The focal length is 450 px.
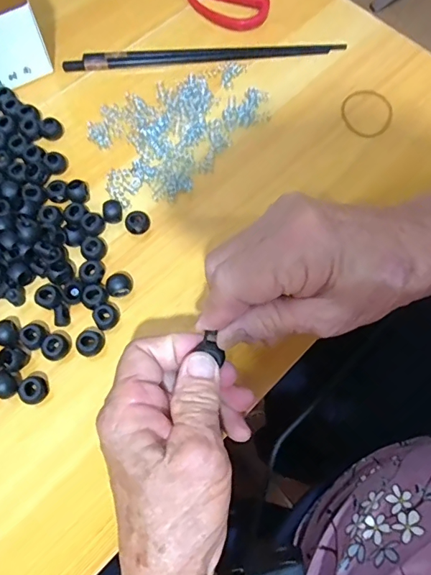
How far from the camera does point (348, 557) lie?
0.929ft

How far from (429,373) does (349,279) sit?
260 millimetres

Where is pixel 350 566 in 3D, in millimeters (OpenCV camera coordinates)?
(83, 172, 278)

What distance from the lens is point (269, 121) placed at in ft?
1.26

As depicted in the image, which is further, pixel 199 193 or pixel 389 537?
pixel 199 193

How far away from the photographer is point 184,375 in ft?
0.81

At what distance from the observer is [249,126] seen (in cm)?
38.3

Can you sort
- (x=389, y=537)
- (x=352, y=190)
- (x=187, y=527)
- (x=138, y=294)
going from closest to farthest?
(x=187, y=527) → (x=389, y=537) → (x=138, y=294) → (x=352, y=190)

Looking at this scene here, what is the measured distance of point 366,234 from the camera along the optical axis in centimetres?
21.7

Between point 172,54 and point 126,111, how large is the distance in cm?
7.6

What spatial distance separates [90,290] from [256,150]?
17.7 centimetres

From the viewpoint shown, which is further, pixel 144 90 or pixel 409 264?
pixel 144 90

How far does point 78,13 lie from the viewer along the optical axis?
1.410 feet

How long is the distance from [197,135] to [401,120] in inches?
6.95

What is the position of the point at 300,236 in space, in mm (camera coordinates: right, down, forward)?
(39, -23, 205)

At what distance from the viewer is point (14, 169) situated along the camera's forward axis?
1.154ft

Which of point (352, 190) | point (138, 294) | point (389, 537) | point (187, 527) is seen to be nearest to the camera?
point (187, 527)

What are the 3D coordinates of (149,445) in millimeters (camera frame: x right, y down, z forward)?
(-32, 76, 215)

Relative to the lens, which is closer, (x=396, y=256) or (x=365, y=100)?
(x=396, y=256)

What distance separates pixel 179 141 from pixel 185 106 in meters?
0.04

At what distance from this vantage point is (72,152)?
369 mm

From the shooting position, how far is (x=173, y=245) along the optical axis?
13.49 inches

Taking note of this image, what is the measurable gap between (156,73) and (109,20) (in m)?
0.09
